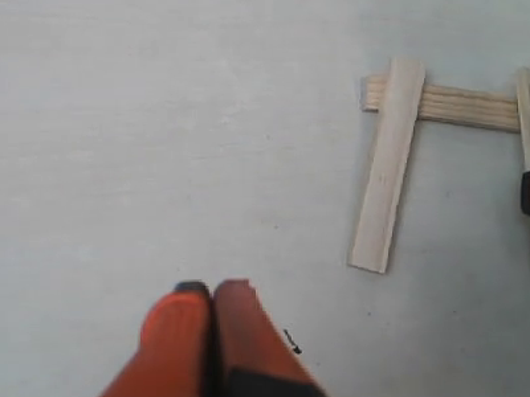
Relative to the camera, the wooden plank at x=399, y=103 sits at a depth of 36.2 centimetres.
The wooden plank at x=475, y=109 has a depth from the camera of 37.6 centimetres.
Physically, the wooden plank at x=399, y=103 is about 12.1 centimetres in length.
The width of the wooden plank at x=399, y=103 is 2.0 centimetres.
